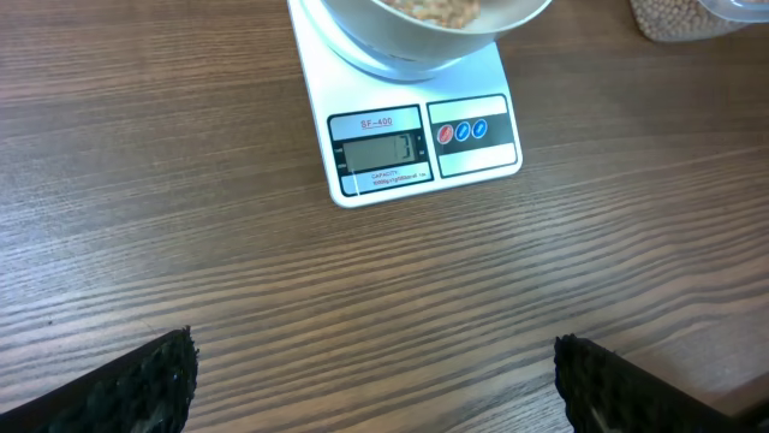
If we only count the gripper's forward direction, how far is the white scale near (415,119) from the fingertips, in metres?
about 0.207 m

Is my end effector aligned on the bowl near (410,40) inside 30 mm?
no

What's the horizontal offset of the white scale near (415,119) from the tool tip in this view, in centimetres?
2.1 cm to the right

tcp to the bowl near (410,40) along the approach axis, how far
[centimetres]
about 16.0 cm

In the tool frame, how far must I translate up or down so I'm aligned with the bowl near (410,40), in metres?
0.065 m up

